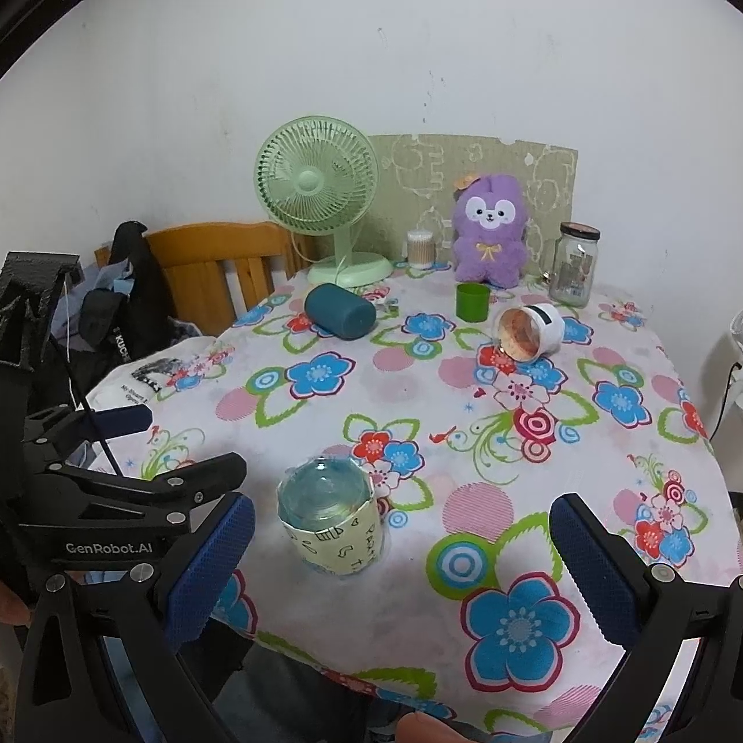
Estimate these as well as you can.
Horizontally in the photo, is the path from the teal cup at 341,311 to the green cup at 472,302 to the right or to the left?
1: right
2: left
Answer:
1
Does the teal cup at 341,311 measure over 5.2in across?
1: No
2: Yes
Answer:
1
